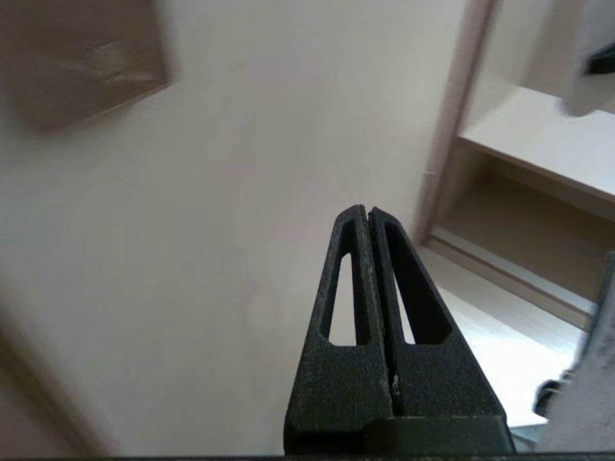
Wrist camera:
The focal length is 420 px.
(1) The spot at column 76, row 41 vs the spot at column 518, row 328: is the first one farther from the camera?
Solution: No
(2) Tell me if the spot at column 572, row 324 is farther away than the spot at column 125, row 34.
Solution: Yes
(3) The spot at column 45, row 75 or the spot at column 516, row 283: which one is farther away from the camera?
Solution: spot at column 516, row 283
(4) Report the depth value at the spot at column 546, row 307. Give it in cm.
Solution: 112.3
